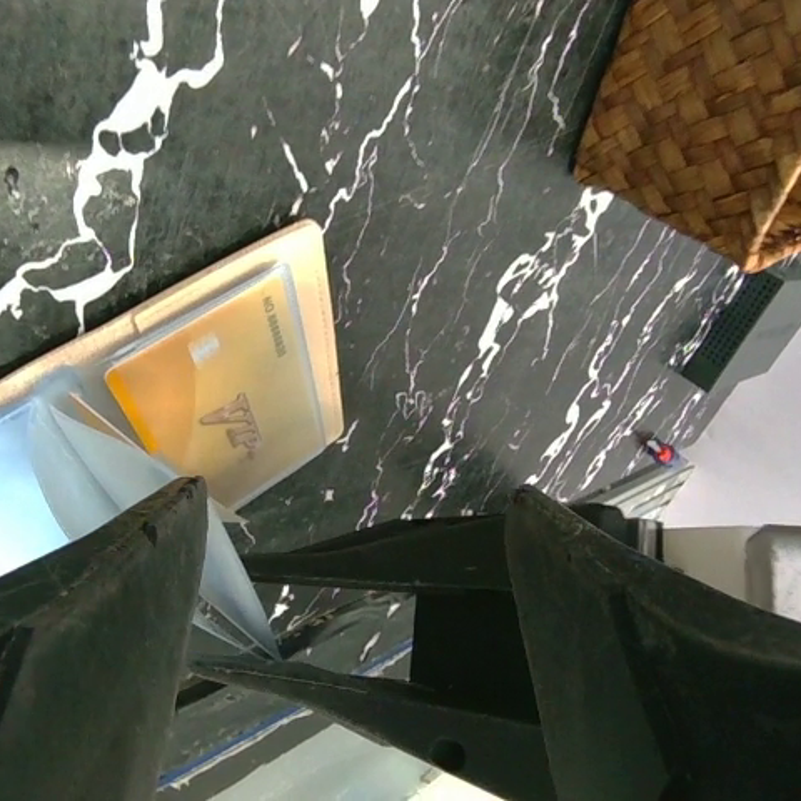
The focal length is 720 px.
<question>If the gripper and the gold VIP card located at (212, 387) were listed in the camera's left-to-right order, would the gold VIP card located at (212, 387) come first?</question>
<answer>Yes</answer>
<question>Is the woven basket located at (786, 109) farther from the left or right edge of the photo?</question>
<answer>Left</answer>
